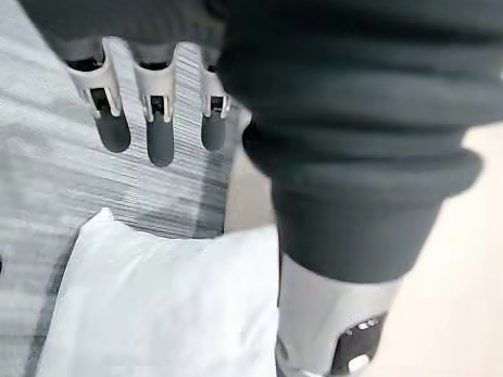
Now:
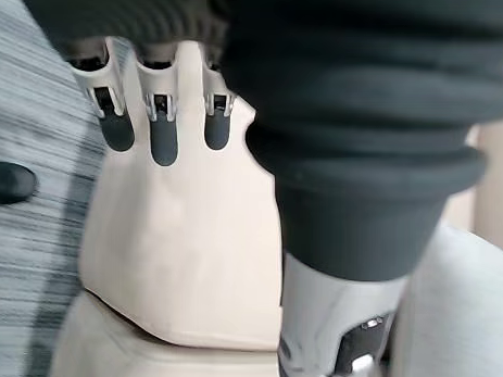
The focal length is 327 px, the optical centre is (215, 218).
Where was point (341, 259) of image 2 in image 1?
on the gripper
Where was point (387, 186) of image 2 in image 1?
on the gripper
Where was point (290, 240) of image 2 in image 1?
on the gripper
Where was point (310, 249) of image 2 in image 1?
on the gripper
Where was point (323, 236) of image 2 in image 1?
on the gripper
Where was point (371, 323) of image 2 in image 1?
on the gripper
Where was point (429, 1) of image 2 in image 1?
on the gripper
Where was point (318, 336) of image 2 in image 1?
on the gripper
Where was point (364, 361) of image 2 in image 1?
on the gripper
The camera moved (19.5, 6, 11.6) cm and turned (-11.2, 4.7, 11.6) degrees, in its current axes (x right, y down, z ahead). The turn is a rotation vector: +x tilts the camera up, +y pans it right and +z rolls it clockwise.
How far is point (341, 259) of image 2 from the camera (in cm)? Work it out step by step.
Same point in image 1: it moves with the camera, so can't triangulate
Depth ≈ 6.3 cm
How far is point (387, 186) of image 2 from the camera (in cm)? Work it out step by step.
Same point in image 1: it moves with the camera, so can't triangulate
Depth ≈ 5.5 cm
